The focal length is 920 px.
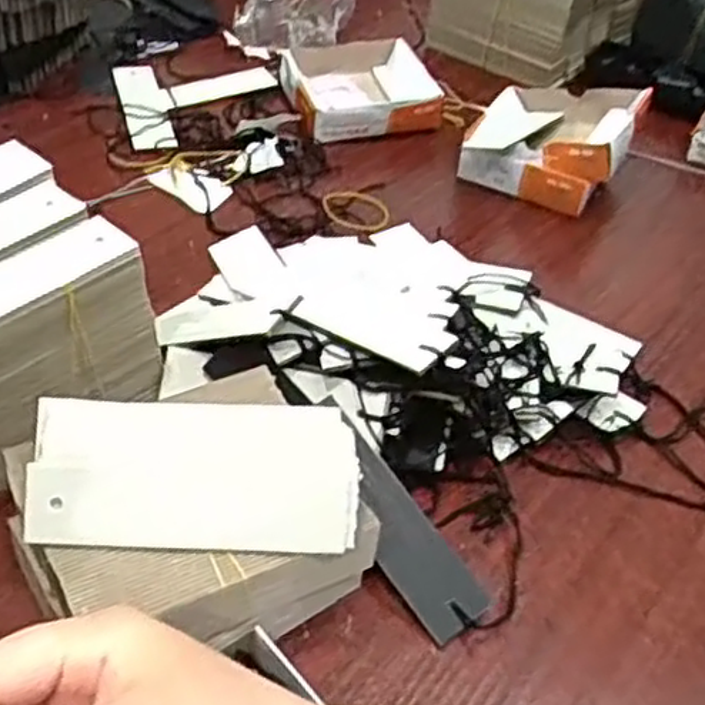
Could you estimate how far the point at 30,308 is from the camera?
0.416 m

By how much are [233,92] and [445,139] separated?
0.184m

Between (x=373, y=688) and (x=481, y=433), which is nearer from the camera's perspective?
(x=373, y=688)

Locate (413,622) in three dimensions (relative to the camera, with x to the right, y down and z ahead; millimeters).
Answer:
(28, 127, 430)

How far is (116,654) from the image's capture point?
27.0cm

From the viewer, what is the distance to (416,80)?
0.799 metres

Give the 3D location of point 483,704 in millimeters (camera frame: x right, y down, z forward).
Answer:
(58, 156, 409)

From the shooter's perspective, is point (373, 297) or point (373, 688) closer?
point (373, 688)

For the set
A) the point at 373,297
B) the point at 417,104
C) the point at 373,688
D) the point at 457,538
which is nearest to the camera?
the point at 373,688

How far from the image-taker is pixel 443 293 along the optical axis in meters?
0.553

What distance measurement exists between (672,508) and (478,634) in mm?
138

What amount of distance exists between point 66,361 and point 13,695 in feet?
0.699

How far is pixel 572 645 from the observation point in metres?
0.435

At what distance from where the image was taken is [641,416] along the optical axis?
1.783 feet

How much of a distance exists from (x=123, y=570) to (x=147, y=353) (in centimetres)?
16.0

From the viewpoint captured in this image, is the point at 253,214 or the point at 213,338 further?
the point at 253,214

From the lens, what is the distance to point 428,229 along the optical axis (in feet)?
2.219

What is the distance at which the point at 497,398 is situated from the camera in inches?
19.67

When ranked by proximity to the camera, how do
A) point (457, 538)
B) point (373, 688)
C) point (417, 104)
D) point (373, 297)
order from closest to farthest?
point (373, 688), point (457, 538), point (373, 297), point (417, 104)

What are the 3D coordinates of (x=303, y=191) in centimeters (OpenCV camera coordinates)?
(-3.7, -12.0, 68.9)

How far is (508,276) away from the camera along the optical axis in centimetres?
58.4

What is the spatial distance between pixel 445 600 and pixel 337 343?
13.6cm

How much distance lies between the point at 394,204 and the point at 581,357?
221 millimetres
